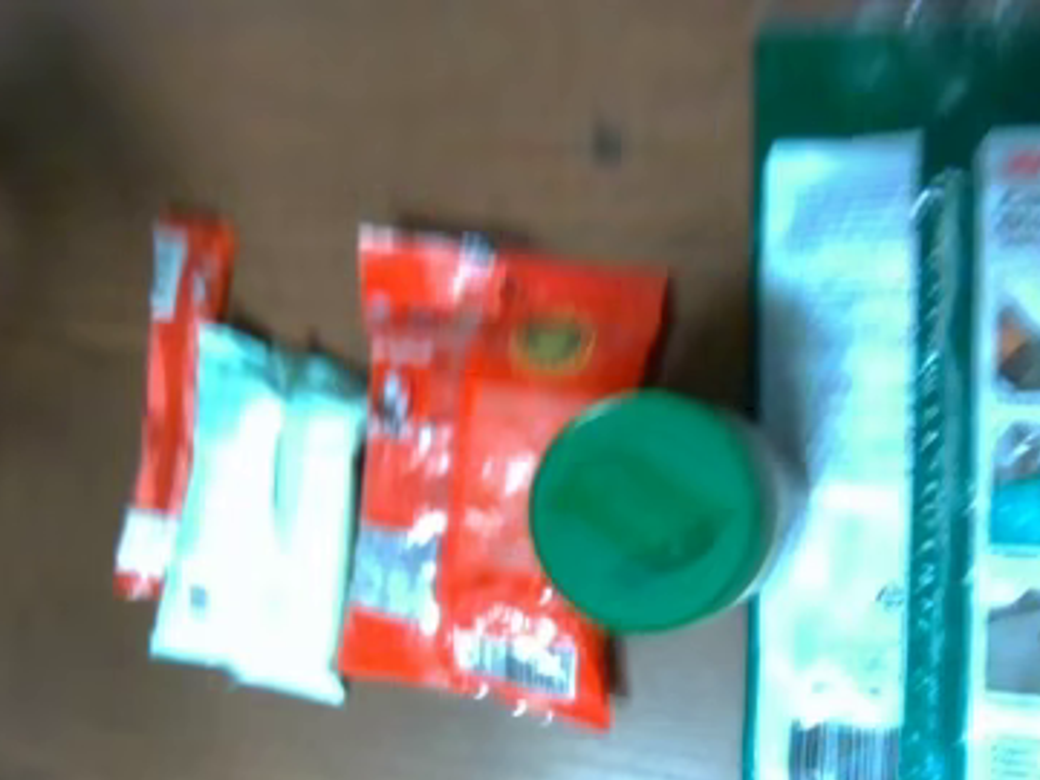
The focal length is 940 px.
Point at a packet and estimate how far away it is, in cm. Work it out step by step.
Pixel: (515, 333)
Edges: (455, 693), (515, 252)
Size in pixels = sqrt((515 - 455)^2 + (693 - 252)^2) = 445 px
True size: about 16.1 cm
Distance = focal length * true size / size in pixels = 940 * 16.1 / 445 = 34.0 cm
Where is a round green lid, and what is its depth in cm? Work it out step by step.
Pixel: (651, 495)
Edges: (538, 555), (758, 467)
Size in pixels = sqrt((758 - 538)^2 + (555 - 467)^2) = 237 px
True size: about 6.5 cm
Distance = focal length * true size / size in pixels = 940 * 6.5 / 237 = 25.8 cm
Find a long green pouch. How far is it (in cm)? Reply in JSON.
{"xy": [977, 140], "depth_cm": 29.8}
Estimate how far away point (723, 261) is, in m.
0.330
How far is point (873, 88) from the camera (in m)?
0.309
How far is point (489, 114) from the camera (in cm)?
35.1
